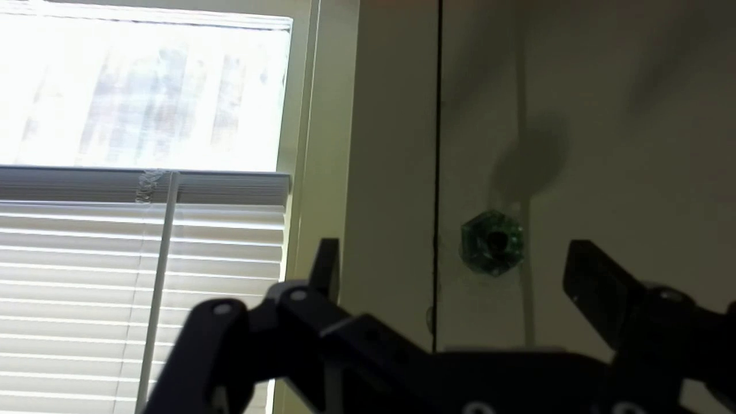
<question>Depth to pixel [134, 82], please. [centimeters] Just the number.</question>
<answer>65.1</answer>
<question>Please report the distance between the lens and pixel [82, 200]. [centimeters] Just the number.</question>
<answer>53.7</answer>
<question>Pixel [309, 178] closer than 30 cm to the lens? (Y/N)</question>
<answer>N.</answer>
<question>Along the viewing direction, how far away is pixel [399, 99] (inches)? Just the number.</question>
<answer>9.0</answer>
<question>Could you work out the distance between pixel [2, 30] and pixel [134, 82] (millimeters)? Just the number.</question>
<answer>236</answer>
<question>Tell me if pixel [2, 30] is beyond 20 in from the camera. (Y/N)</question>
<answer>Y.</answer>
